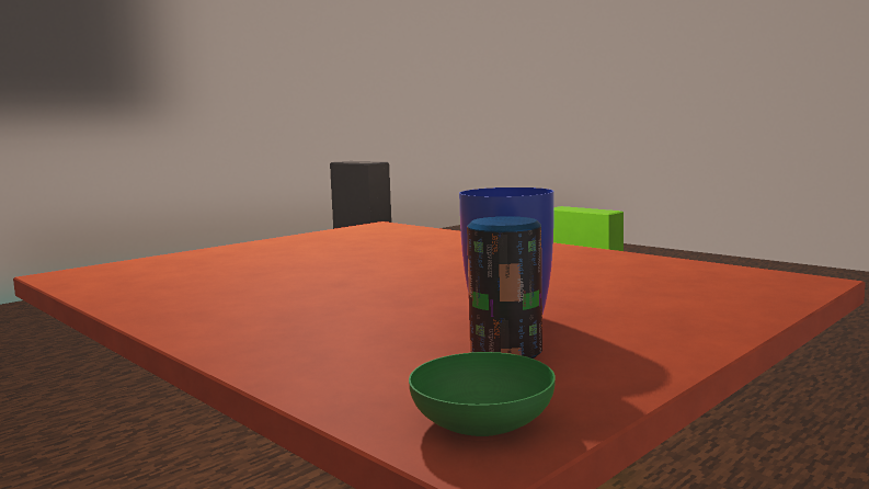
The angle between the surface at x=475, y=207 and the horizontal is 90°.
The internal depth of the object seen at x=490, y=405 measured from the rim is 32 mm.
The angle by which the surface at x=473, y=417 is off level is 76°.
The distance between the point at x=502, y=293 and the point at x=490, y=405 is 169 mm.
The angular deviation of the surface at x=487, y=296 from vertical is 0°.
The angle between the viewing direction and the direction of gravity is 80°.
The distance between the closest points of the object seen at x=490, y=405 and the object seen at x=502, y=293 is 66 mm.
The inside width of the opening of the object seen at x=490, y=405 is 99 mm.
